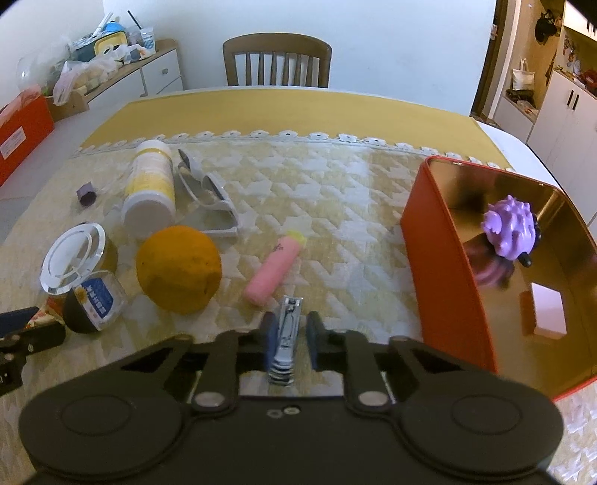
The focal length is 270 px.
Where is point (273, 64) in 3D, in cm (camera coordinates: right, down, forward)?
(-7.1, -72.2, 87.5)

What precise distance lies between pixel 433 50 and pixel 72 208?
47.95 inches

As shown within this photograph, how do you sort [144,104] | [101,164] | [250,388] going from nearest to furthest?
[250,388] → [101,164] → [144,104]

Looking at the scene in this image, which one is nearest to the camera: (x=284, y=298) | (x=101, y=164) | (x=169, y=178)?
(x=284, y=298)

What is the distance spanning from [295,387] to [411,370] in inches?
3.68

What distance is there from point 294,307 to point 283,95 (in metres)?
0.357

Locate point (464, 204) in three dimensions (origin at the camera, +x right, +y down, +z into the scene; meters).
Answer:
(0.153, -0.045, 0.210)

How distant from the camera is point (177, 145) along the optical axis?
0.982ft

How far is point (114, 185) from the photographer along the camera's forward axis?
25.9 centimetres

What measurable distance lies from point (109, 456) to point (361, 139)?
13.34 inches

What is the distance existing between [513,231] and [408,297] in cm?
10.3

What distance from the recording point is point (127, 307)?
0.564ft

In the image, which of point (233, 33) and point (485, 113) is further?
point (485, 113)

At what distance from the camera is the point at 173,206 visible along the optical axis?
19.4 centimetres

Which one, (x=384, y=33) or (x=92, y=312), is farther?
(x=384, y=33)

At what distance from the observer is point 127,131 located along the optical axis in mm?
344

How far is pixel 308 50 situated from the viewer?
0.742 metres

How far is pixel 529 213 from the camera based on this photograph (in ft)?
0.520

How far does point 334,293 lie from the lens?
0.595 feet

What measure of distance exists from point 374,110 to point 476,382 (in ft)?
1.290

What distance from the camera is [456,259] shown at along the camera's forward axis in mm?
129

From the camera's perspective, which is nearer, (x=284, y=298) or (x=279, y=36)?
(x=284, y=298)

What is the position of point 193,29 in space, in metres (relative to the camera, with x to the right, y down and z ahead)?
(-0.389, -0.886, 0.773)
